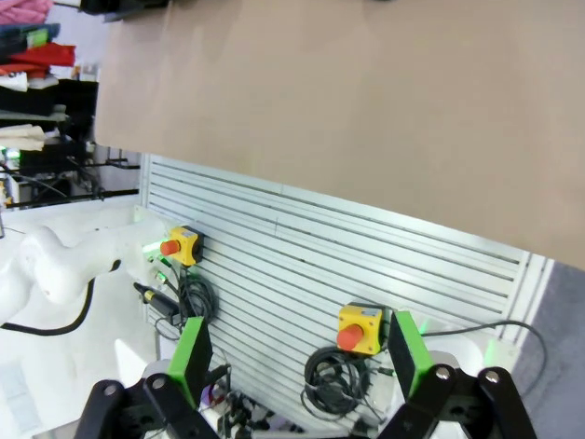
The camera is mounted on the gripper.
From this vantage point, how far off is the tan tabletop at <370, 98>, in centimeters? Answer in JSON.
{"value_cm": 42.8}
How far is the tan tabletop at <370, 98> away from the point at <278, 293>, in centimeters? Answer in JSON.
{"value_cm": 47.0}
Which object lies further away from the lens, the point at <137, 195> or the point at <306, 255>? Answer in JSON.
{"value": "point at <137, 195>"}
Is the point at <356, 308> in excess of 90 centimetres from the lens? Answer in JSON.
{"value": false}
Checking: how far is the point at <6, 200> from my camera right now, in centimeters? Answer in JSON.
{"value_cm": 231.6}
